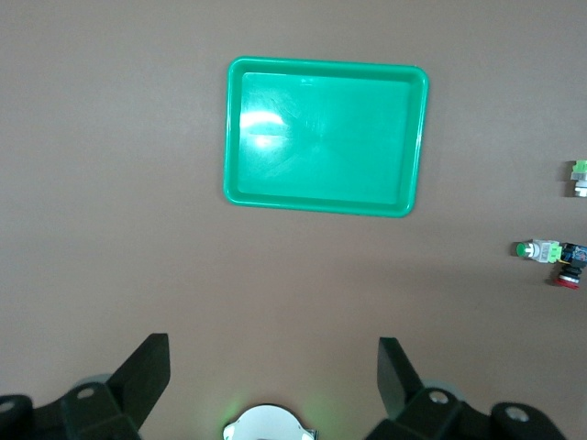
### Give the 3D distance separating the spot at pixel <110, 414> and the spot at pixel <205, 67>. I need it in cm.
63.1 centimeters.

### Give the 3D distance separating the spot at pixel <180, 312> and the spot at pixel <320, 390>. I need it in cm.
32.3 centimeters.

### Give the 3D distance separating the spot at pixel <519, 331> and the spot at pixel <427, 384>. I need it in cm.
20.4 centimeters.

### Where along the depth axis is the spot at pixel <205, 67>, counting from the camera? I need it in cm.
62.2 centimeters.

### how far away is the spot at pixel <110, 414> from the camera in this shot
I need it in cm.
9.3 centimeters.

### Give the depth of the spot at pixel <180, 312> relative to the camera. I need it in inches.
27.7 inches.

